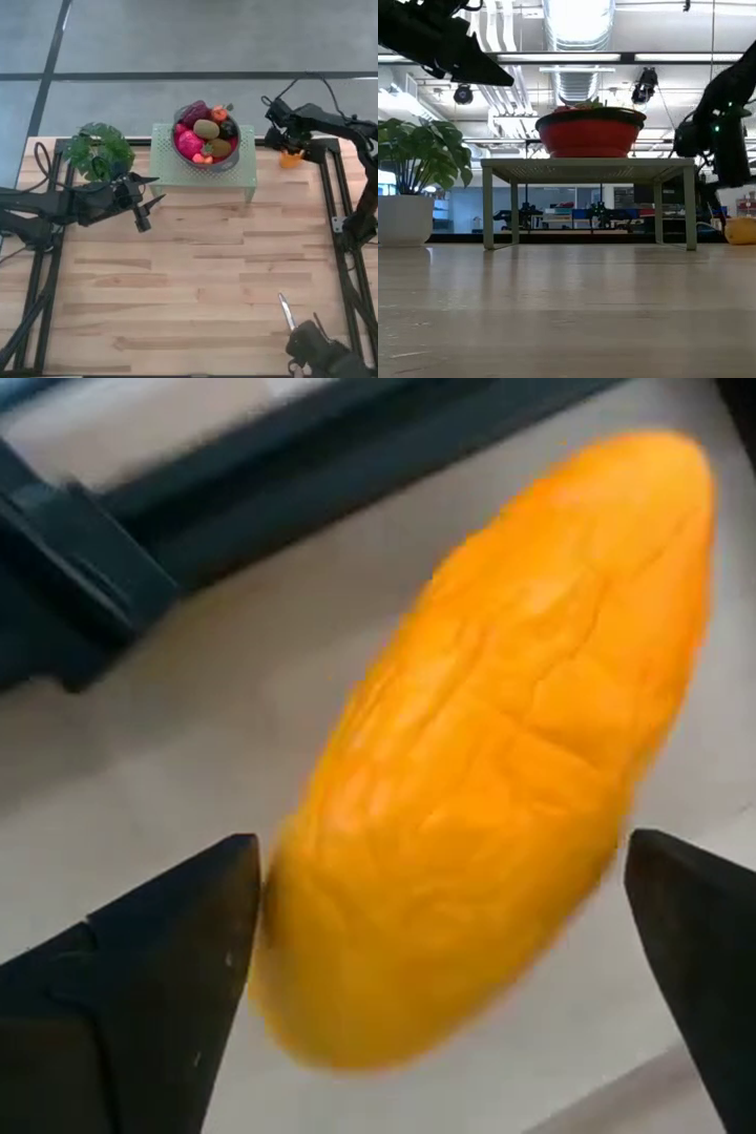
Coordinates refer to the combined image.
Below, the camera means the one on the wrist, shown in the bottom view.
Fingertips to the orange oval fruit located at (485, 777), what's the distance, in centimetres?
2.0

